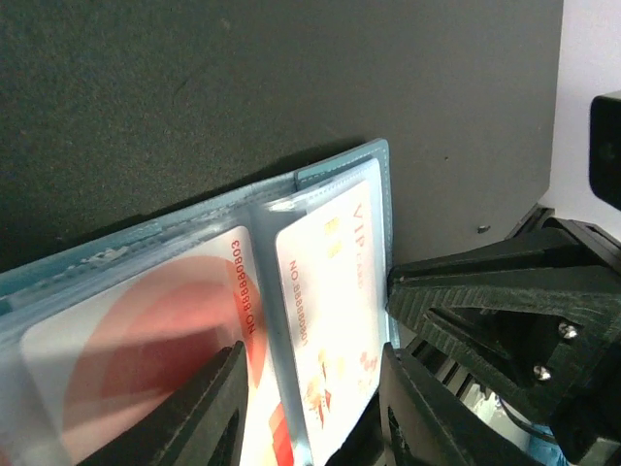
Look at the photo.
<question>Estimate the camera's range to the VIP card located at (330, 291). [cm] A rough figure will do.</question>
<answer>Roughly 12cm.</answer>
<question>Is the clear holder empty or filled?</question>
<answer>It is filled, with printed cards visible inside its clear pockets.</answer>
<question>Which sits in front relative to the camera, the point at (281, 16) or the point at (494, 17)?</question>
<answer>Going with the point at (281, 16).</answer>
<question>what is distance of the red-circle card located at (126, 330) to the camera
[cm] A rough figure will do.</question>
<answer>About 8cm from the camera.</answer>
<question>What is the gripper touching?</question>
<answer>The gripper's fingers are at the edge of a clear bluish sleeve with a white card in it.</answer>
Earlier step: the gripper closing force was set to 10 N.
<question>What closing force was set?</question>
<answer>The closing force was set to 10 N.</answer>
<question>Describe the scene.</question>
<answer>A clear bluish holder with printed white cards lies on a dark grey surface. Black gripper parts with metal screws reach in from the right and bottom edges. A pale area is visible beyond the surface at the upper right.</answer>
